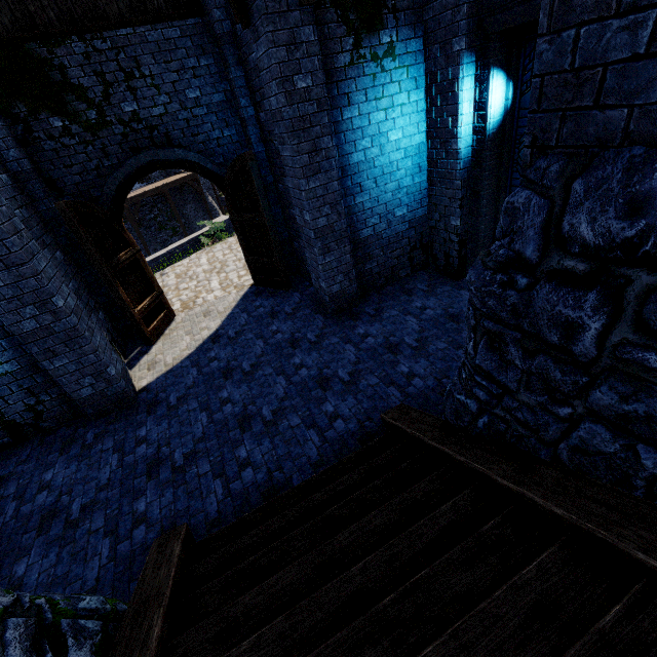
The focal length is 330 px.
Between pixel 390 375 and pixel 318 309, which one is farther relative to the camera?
pixel 318 309

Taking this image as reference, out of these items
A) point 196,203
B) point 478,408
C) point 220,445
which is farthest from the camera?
point 196,203

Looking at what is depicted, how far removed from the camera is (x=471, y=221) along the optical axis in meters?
7.07

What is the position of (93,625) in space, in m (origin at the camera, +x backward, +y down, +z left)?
(-2.45, 2.22, 1.75)

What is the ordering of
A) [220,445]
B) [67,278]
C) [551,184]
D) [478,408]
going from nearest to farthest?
[551,184]
[478,408]
[220,445]
[67,278]

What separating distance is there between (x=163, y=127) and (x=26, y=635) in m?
8.57

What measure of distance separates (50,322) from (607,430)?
23.0 feet

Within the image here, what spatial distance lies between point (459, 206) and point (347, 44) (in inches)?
141

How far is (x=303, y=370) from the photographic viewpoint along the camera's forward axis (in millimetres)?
6316

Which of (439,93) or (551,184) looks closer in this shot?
(551,184)

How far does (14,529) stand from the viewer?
186 inches

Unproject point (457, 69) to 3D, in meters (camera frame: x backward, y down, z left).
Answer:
(-5.65, -4.46, -2.22)

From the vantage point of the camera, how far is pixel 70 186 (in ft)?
23.5

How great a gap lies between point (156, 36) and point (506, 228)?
8350 millimetres

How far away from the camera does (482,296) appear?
8.18ft

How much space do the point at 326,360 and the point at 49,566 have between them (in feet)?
15.7

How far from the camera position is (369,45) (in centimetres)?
577

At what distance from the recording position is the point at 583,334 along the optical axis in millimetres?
1937

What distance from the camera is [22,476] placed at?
18.1 feet

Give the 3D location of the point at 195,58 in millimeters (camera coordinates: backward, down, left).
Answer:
(-7113, -5857, 2879)

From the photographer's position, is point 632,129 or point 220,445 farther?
point 220,445

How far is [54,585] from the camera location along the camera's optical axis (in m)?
3.97

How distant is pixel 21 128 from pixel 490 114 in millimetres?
8868
